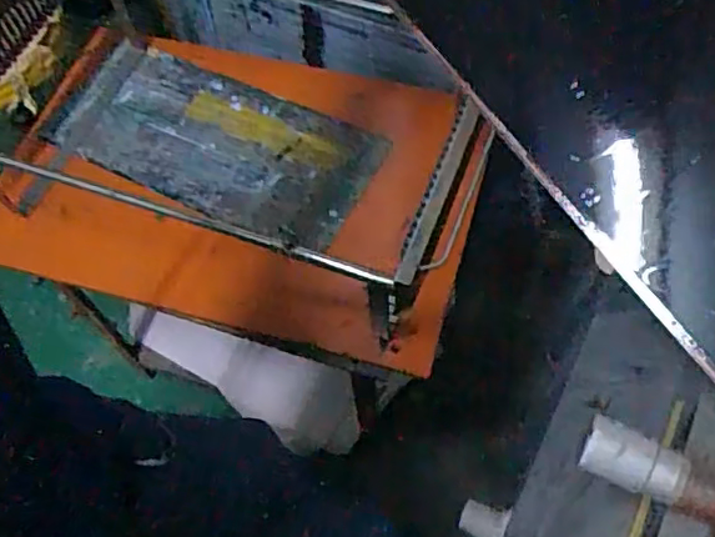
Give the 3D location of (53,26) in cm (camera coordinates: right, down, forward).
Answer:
(-51.9, -41.1, 119.0)

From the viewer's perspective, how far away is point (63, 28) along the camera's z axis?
1.197m

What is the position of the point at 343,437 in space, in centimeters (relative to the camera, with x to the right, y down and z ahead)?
(-2.6, 31.4, 129.7)

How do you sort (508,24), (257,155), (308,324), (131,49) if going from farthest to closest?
(131,49) → (257,155) → (308,324) → (508,24)

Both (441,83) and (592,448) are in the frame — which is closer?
(592,448)

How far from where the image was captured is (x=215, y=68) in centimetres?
121.4

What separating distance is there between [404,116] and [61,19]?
2.023 feet

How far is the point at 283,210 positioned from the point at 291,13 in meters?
0.418

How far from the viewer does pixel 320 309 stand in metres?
0.957

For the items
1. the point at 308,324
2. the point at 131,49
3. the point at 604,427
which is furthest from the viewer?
the point at 131,49

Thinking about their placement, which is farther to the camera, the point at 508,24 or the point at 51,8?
the point at 51,8

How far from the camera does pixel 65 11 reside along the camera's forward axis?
1195mm

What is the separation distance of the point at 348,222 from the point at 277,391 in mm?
448

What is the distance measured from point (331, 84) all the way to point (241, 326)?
17.76 inches

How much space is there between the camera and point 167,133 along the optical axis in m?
1.145

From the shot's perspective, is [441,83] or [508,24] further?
[441,83]

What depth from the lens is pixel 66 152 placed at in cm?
111.5

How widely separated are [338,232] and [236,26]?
561mm

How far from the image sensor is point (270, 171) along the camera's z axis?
1082 mm

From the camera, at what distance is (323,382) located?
1.312m

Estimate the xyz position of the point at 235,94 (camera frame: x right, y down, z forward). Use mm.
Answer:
(-205, -291, 1168)

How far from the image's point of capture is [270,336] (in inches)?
37.48

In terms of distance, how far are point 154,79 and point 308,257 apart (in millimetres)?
617
